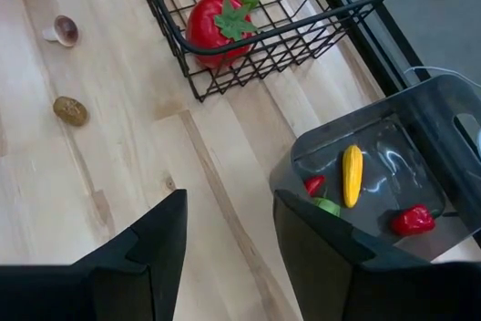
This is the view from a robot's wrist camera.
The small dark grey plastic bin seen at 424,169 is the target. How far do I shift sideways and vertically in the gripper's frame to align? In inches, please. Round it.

right by 9 inches, then down by 3 inches

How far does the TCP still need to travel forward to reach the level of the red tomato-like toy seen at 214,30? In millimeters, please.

roughly 204 millimeters

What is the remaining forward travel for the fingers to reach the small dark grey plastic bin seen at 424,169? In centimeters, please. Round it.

roughly 21 centimeters

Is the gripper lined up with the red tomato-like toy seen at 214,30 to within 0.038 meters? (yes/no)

no

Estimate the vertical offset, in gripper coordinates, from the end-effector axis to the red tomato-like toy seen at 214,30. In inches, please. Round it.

up by 3 inches

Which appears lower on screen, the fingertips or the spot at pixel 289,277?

the spot at pixel 289,277

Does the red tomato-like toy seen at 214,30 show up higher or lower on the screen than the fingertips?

higher

